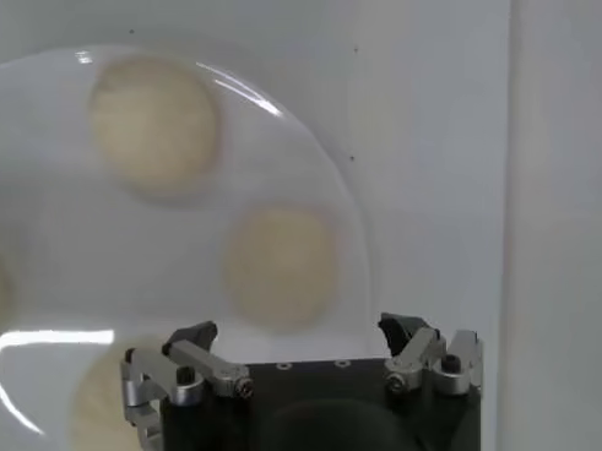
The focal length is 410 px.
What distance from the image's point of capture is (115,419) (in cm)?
24.5

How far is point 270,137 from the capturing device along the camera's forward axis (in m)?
0.30

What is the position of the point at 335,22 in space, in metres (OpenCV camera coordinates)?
(0.027, -0.166, 0.334)

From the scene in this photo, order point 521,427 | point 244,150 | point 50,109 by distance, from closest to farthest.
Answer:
point 50,109
point 244,150
point 521,427

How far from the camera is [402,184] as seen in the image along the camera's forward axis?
13.51 inches

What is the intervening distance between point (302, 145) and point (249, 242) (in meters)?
0.08

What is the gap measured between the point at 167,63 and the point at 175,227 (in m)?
0.11

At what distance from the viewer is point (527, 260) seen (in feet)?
1.23

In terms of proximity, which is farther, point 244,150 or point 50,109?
point 244,150

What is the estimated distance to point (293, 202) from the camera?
30.3cm

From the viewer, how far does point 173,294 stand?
27.0 cm

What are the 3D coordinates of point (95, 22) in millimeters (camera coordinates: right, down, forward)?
(-142, -140, 271)

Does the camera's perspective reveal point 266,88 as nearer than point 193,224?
No

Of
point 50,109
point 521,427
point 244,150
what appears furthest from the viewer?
point 521,427

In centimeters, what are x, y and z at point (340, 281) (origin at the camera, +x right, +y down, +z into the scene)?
(3.0, 4.3, 31.3)

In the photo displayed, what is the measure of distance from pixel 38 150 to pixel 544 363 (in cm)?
43.3

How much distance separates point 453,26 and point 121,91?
294 mm

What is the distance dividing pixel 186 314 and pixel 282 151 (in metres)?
0.14

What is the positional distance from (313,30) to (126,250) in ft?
0.73

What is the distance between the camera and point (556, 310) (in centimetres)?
36.8

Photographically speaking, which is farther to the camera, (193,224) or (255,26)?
(255,26)

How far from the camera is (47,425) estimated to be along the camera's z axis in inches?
9.33

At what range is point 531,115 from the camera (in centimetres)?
38.6
